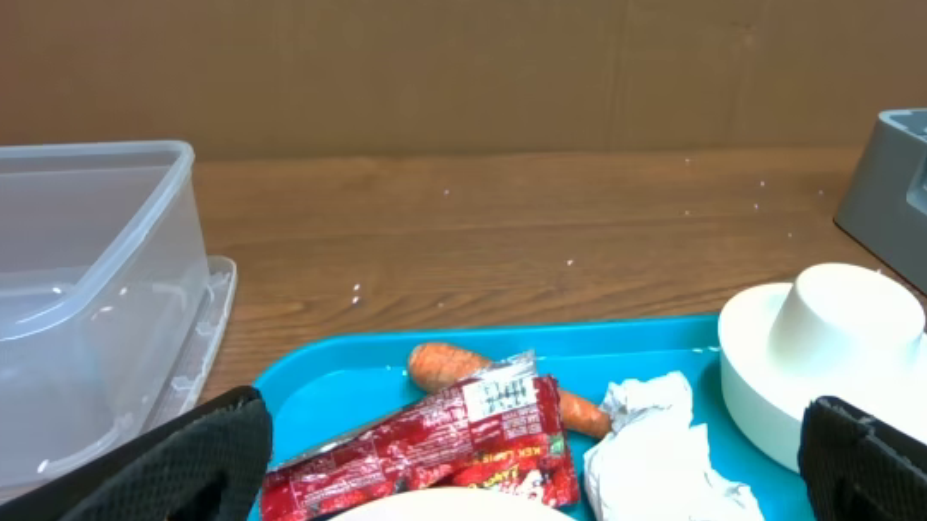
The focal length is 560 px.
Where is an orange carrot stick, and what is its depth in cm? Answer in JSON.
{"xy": [442, 364], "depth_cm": 30.3}
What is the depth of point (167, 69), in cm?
53.5
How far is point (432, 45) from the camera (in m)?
0.560
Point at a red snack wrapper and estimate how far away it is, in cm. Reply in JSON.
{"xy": [473, 439], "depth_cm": 26.4}
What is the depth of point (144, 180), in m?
0.356
